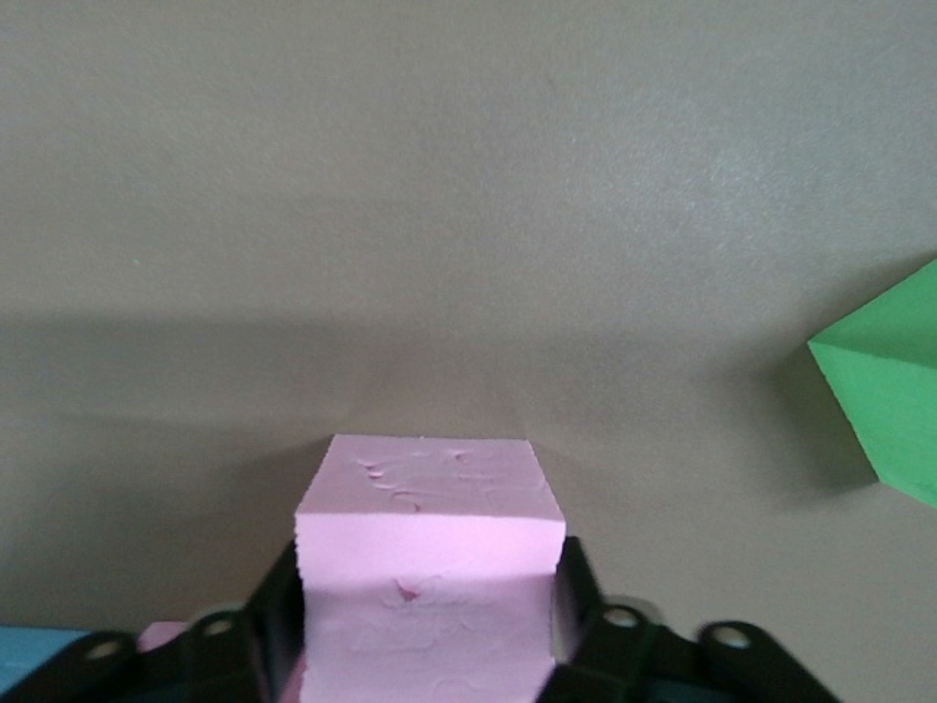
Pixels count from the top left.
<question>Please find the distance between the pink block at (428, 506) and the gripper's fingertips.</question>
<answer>About 4.4 cm straight-line.</answer>
